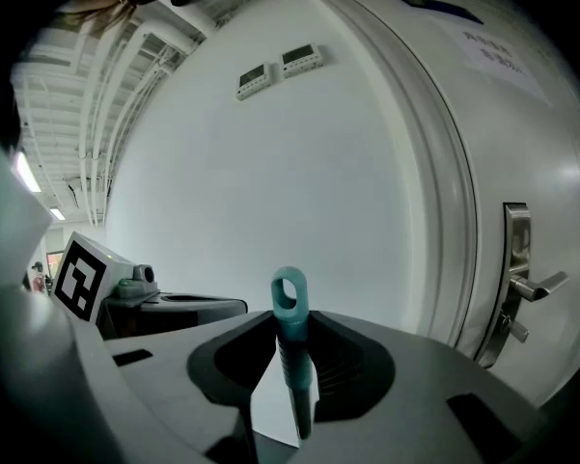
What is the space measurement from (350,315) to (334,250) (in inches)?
4.45

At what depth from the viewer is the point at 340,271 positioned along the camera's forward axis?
20.8cm

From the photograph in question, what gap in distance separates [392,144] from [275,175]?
7.38 inches

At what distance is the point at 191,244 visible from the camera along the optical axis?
0.361 m

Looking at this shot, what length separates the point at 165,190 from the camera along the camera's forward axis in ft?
1.398

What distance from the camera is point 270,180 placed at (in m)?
0.245

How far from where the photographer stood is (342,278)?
0.680 ft

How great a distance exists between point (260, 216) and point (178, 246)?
13.38 inches

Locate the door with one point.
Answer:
[552,150]

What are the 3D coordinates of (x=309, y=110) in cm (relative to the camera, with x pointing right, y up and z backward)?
(3.1, 20.8, -20.6)

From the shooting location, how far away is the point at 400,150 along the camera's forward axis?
5.89 inches

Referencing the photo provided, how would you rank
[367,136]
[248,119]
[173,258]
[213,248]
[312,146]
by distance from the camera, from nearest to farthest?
[367,136] < [312,146] < [248,119] < [213,248] < [173,258]

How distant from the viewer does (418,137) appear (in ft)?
0.403

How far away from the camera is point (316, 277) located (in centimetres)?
22.4

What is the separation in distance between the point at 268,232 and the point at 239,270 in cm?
10.9

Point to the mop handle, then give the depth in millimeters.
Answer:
[288, 319], 91 millimeters

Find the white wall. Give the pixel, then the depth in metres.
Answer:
(306, 168), 0.218 metres

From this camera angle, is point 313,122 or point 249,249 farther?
point 249,249

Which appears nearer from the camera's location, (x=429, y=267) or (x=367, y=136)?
(x=429, y=267)

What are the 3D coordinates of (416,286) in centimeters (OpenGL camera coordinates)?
(16.7, -7.1, -14.8)
